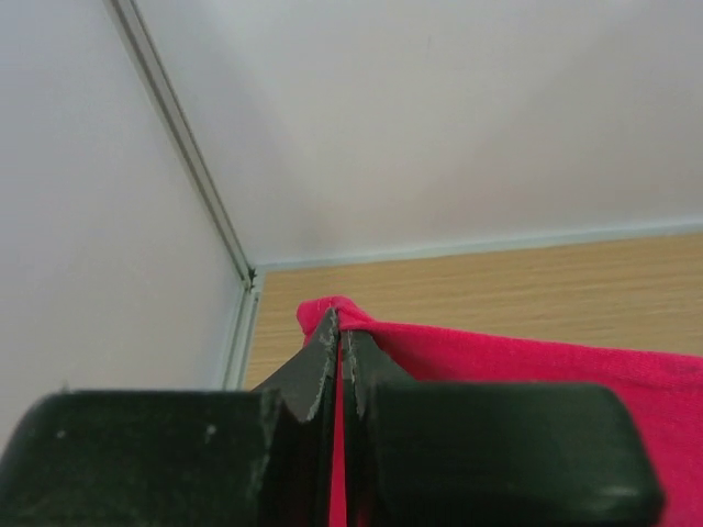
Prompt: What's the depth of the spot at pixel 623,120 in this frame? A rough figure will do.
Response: 671 millimeters

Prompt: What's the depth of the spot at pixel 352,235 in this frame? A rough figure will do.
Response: 847 millimeters

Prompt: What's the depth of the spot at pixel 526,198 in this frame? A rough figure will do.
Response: 780 millimeters

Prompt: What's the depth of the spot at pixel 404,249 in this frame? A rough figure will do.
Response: 860 millimeters

